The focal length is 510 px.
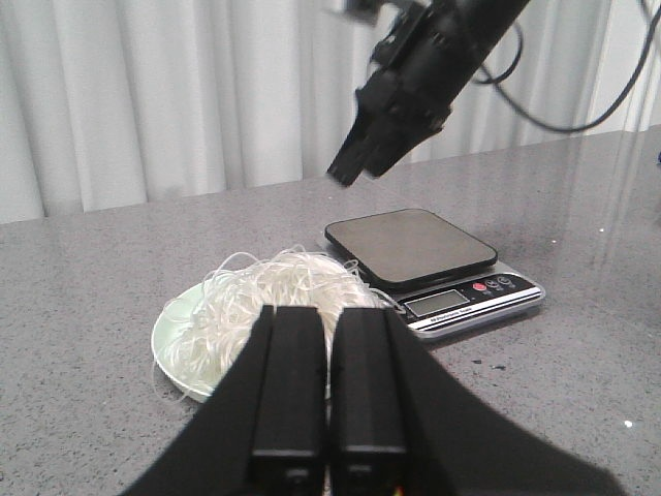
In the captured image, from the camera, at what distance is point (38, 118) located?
0.649m

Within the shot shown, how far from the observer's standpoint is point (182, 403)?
0.360 m

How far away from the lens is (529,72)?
38.38 inches

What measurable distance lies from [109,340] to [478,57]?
1.209ft

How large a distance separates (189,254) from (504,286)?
339 mm

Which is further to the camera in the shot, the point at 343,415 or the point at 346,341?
the point at 346,341

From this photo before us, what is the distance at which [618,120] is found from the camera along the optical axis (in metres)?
1.105

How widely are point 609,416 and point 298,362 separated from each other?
33.7cm

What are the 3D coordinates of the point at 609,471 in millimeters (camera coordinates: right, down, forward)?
(162, 143, 296)

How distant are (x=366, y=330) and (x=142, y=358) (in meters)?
0.350

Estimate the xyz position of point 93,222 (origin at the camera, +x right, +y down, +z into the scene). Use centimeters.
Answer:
(-31.0, -0.3, 66.4)

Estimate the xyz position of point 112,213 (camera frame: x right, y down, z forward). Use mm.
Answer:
(-297, -16, 691)

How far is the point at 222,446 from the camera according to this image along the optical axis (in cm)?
6.9

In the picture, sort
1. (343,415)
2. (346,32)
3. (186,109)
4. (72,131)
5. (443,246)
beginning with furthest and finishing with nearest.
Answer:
(346,32) > (186,109) > (72,131) > (443,246) > (343,415)

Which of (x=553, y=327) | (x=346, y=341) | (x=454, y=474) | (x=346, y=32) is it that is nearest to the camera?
(x=454, y=474)

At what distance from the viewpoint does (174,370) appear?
0.364 meters

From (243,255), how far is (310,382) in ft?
1.624

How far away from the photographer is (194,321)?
38.6 cm

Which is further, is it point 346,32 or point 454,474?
point 346,32

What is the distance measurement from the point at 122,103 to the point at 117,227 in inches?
6.44

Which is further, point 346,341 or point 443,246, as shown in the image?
point 443,246

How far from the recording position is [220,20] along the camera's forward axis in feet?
2.316

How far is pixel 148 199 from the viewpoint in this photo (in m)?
0.741
